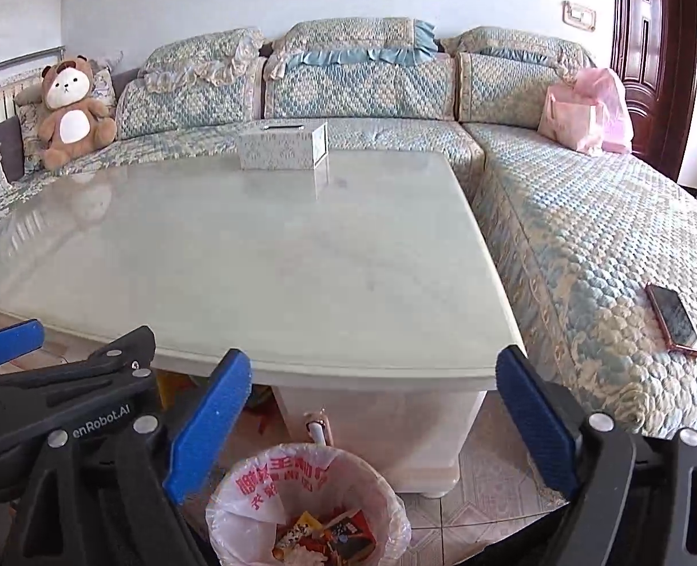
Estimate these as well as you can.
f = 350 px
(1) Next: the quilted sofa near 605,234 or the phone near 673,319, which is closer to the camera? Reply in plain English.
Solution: It looks like the phone is nearer.
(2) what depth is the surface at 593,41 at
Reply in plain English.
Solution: It's 137.1 cm away.
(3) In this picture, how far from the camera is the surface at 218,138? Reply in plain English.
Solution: Close to 128.7 cm.
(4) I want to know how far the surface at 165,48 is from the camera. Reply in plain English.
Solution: 149.8 cm or so.
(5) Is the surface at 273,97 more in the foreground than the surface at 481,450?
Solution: no
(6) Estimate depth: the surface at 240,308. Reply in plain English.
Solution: Roughly 39.1 cm.
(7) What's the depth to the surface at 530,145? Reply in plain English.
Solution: Approximately 114.4 cm.
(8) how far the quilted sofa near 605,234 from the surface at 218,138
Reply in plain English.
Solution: Roughly 137.3 cm.
